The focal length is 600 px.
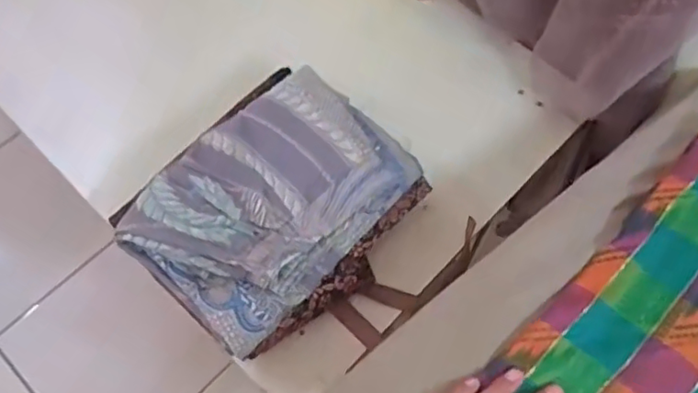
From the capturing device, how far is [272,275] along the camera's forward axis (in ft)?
1.665

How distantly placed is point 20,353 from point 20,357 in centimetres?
1.0

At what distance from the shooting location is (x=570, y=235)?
49.4 cm

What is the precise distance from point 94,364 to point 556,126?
120.2 cm

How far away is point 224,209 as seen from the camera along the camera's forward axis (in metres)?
0.537

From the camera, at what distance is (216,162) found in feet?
1.856

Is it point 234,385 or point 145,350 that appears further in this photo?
point 145,350

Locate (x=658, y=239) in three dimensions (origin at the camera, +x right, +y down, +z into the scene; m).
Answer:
(0.250, 0.034, 0.485)

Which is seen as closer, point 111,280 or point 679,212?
point 679,212

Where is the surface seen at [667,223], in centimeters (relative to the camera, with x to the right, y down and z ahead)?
(25.8, 2.2, 48.8)

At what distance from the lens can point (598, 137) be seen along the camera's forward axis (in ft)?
2.336

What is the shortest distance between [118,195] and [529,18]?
506 mm

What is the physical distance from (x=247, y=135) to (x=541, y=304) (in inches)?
12.06

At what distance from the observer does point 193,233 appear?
0.518 m

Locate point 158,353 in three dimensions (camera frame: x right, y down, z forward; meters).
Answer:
(-0.461, 0.381, 1.455)

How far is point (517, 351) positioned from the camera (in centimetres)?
44.7

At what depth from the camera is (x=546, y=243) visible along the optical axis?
0.491 meters

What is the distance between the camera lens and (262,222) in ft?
1.769

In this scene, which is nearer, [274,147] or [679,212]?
[679,212]

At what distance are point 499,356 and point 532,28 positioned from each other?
39.6 cm

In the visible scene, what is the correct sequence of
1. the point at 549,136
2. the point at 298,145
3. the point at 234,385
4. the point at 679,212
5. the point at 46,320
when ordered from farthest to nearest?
the point at 46,320 → the point at 234,385 → the point at 549,136 → the point at 298,145 → the point at 679,212

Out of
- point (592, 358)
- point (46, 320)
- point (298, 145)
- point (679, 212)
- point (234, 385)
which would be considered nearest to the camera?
point (592, 358)

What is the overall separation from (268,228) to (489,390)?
0.229 meters
